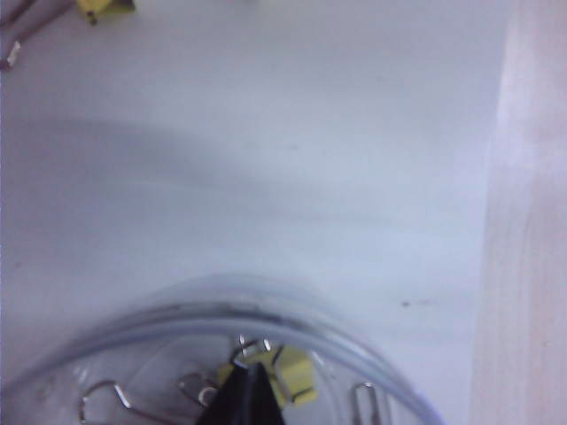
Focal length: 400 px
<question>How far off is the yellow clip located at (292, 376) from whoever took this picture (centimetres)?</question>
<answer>About 11.5 cm.</answer>
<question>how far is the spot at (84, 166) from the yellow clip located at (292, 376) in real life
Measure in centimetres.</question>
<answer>About 8.9 cm.</answer>
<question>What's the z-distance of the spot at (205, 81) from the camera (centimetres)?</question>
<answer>About 12.9 cm.</answer>
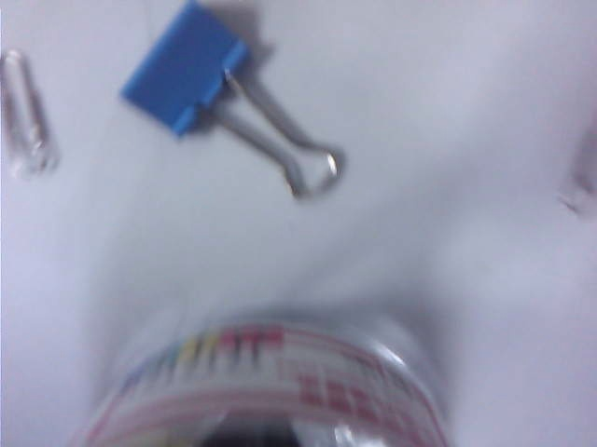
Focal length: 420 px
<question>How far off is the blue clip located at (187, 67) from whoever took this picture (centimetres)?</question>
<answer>About 9.0 cm.</answer>
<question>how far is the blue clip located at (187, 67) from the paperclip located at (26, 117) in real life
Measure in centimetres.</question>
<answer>About 4.2 cm.</answer>
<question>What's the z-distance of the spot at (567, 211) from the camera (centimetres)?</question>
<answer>About 10.3 cm.</answer>
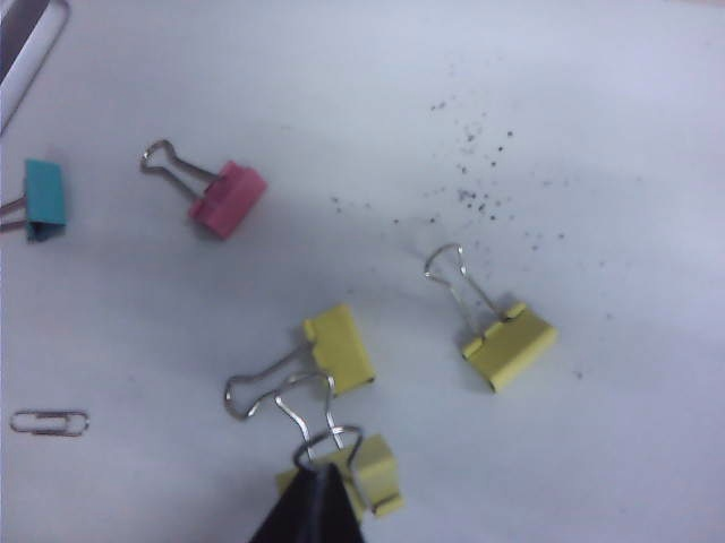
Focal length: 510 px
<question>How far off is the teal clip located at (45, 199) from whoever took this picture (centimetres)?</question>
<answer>About 18.8 cm.</answer>
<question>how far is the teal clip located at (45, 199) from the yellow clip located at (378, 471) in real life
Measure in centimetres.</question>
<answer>About 15.8 cm.</answer>
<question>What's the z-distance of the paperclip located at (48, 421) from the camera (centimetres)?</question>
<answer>About 17.3 cm.</answer>
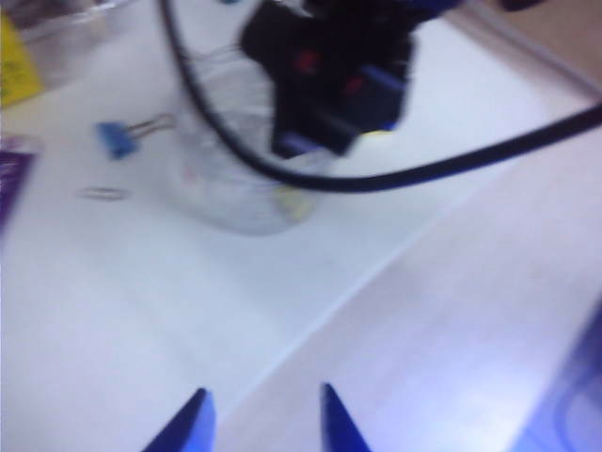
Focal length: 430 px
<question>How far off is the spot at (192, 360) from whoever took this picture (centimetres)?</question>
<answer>About 24.0 cm.</answer>
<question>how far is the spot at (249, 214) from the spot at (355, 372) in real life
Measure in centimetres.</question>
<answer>About 13.7 cm.</answer>
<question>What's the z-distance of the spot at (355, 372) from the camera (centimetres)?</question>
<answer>About 30.9 cm.</answer>
